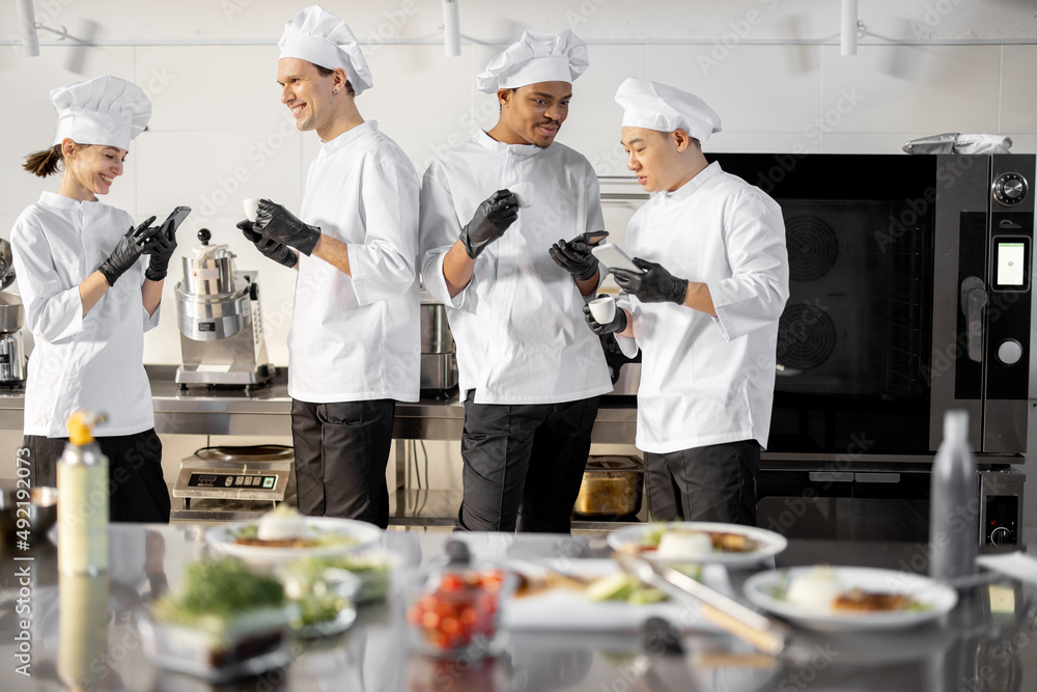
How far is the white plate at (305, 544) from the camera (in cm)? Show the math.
Opposite edges: (210, 546), (382, 531)
Actual span ≈ 23.8 cm
Span in the image = √((382 − 210)² + (546 − 531)²) = 173 px
Focal length ≈ 910 px
Depth = focal length × actual span / span in the image = 910 × 23.8 / 173 = 125.2 cm
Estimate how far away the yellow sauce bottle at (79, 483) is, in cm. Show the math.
Opposite edges: (82, 410), (82, 575)
Actual span ≈ 21.3 cm
Span in the image = 575 − 410 = 165 px
Depth = focal length × actual span / span in the image = 910 × 21.3 / 165 = 117.5 cm
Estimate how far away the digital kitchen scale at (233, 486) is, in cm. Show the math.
Opposite edges: (173, 486), (296, 482)
Actual span ≈ 37.8 cm
Span in the image = √((296 − 173)² + (486 − 482)²) = 123 px
Depth = focal length × actual span / span in the image = 910 × 37.8 / 123 = 279.7 cm
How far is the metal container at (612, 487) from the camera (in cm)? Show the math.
Opposite edges: (578, 494), (643, 494)
Actual span ≈ 19.9 cm
Span in the image = 643 − 578 = 65 px
Depth = focal length × actual span / span in the image = 910 × 19.9 / 65 = 278.6 cm
